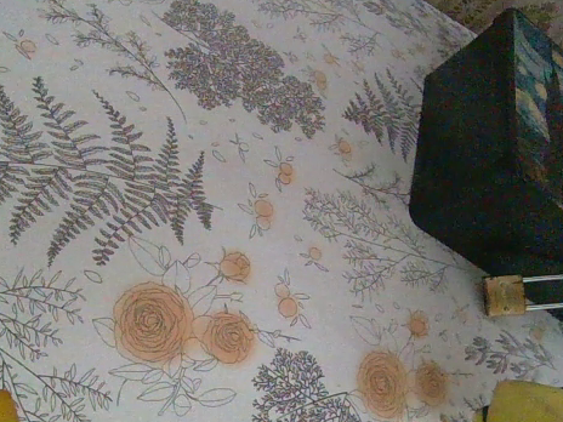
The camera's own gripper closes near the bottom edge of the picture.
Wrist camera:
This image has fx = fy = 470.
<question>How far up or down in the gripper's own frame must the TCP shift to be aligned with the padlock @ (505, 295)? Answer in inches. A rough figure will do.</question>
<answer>5 in down.</answer>
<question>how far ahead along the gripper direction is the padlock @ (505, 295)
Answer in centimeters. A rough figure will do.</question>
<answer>22 cm.</answer>
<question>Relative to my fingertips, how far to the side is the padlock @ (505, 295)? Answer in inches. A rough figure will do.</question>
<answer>7 in right.</answer>
